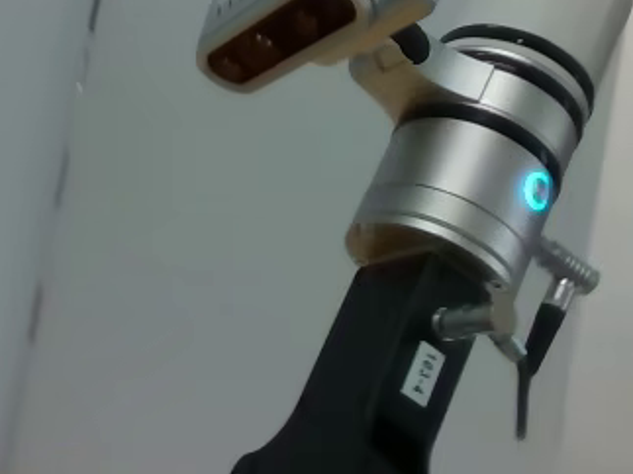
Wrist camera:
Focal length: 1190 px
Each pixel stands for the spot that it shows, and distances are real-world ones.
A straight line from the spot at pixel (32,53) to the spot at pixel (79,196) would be 135 mm long.
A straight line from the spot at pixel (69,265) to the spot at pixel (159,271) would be 76 mm long.
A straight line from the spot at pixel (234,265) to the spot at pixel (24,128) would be 190 mm long.
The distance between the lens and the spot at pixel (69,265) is 939 mm.
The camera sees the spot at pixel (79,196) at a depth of 943 mm.
